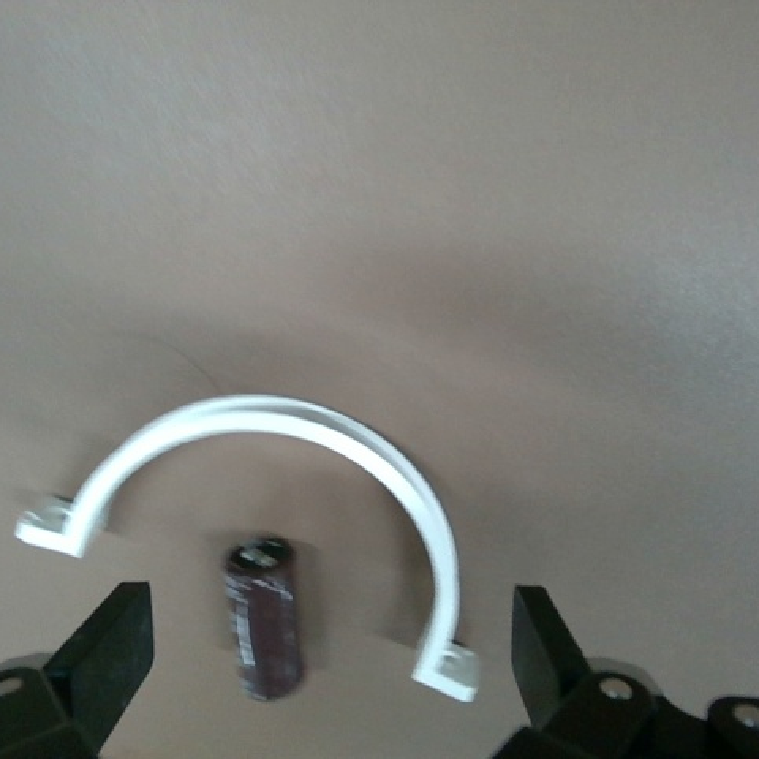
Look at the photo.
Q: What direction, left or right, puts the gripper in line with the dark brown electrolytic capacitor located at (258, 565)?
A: left
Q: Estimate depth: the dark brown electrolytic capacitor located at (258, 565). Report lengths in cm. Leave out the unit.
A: 24.9
